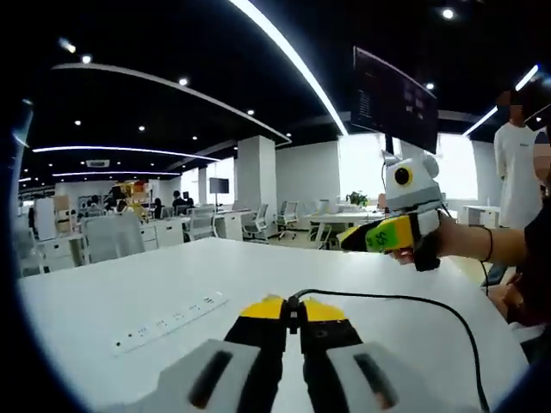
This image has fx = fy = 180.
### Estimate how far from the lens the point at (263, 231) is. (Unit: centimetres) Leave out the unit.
374

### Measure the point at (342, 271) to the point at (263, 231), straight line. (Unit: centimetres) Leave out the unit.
335

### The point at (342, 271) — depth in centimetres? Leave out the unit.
48

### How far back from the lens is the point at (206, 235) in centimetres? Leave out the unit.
248

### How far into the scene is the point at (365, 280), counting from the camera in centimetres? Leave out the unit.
41

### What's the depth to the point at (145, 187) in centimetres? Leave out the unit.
523

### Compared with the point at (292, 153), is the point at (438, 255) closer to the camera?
yep

